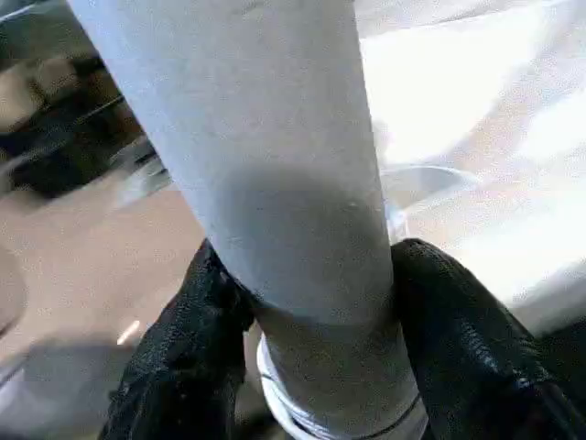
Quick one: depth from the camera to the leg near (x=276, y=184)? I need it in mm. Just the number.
61
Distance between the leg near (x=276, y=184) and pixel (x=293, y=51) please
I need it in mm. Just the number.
21
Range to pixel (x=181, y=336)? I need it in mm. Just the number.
69
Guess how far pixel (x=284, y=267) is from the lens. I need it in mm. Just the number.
70
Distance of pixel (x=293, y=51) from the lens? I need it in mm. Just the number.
51
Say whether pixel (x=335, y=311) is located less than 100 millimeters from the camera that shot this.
yes
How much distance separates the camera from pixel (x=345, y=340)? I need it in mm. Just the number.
83
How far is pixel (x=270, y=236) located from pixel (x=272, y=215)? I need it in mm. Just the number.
5
